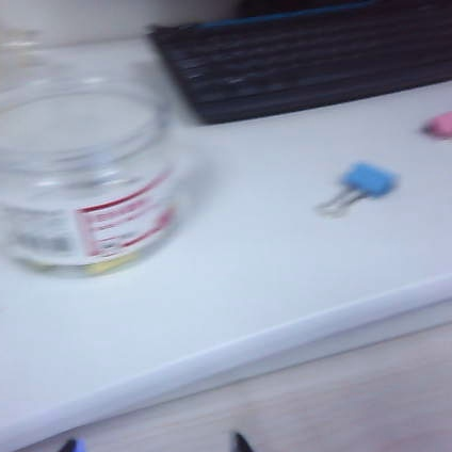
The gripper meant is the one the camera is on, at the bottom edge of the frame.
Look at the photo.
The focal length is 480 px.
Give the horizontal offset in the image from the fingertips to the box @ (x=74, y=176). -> 4.8 centimeters left
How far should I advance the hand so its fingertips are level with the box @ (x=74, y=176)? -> 13.2 centimeters
